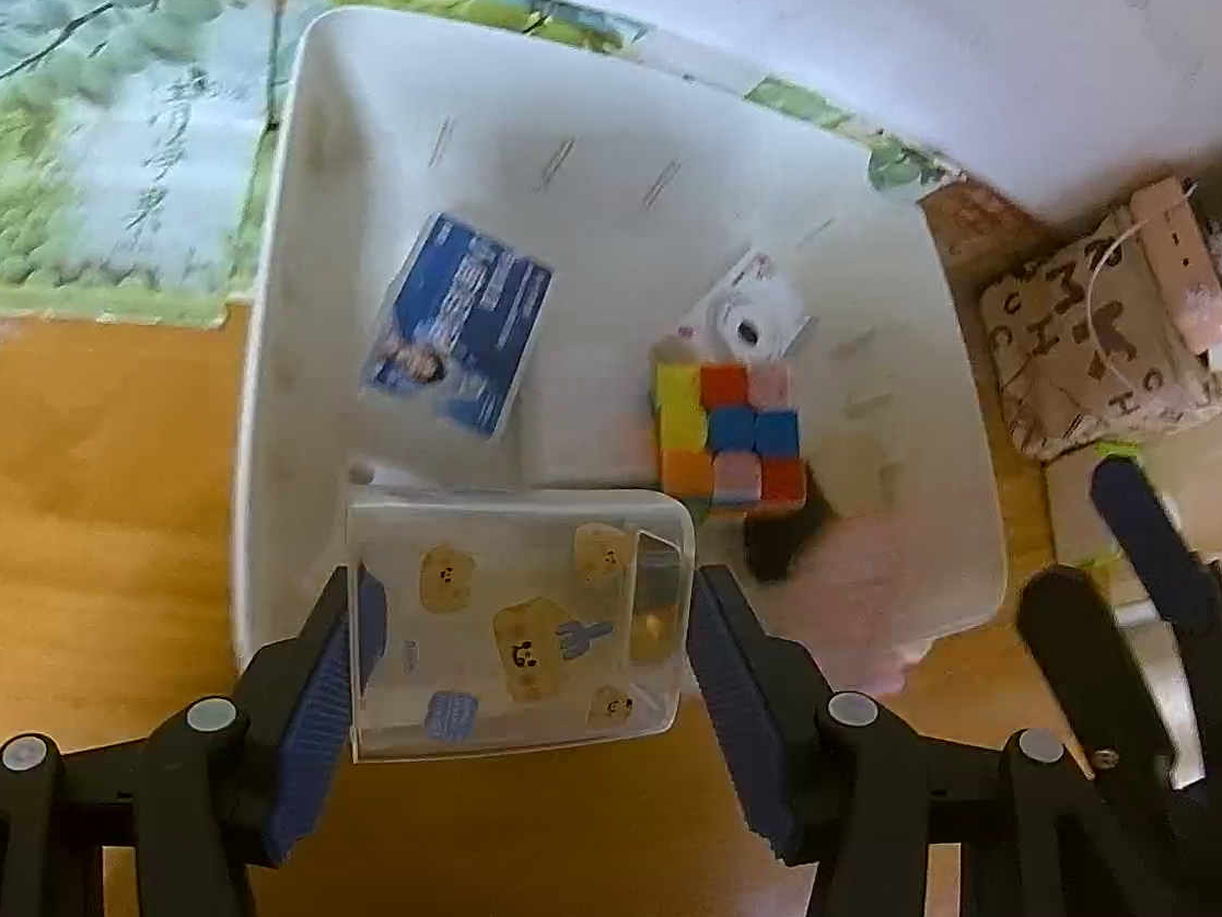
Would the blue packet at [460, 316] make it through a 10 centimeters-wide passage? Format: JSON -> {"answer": true}
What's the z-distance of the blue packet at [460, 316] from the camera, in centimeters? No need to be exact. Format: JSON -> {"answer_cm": 25}
